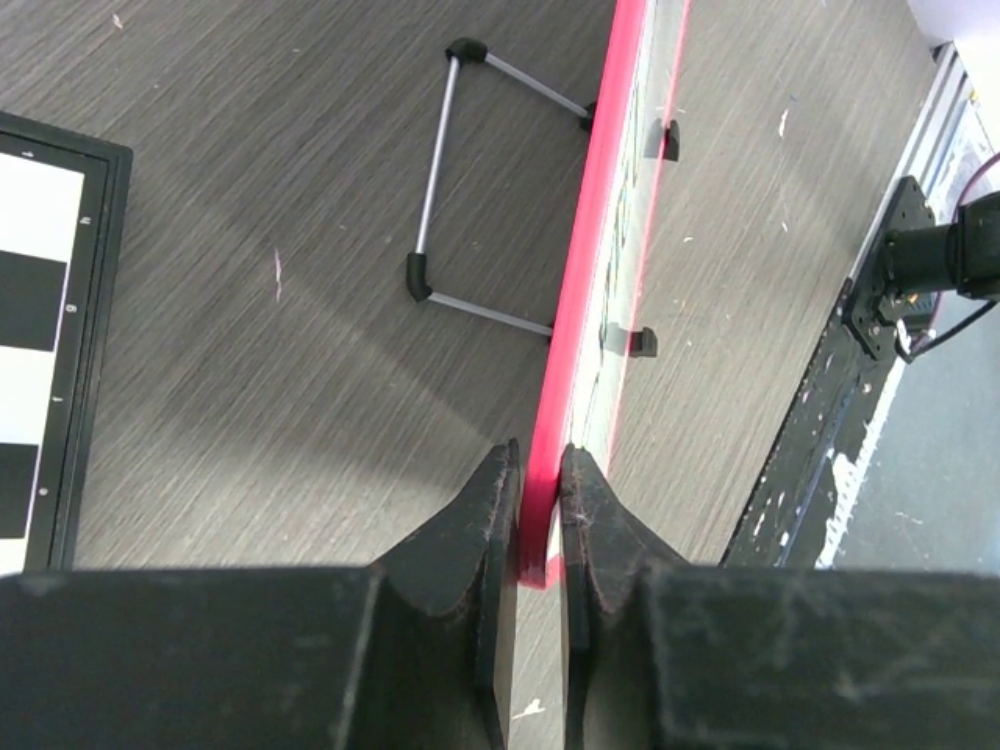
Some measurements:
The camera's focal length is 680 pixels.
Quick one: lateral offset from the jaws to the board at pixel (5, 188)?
Close to 19.9 cm to the left.
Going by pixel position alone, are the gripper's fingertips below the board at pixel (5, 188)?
Yes.
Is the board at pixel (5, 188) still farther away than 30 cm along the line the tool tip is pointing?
no
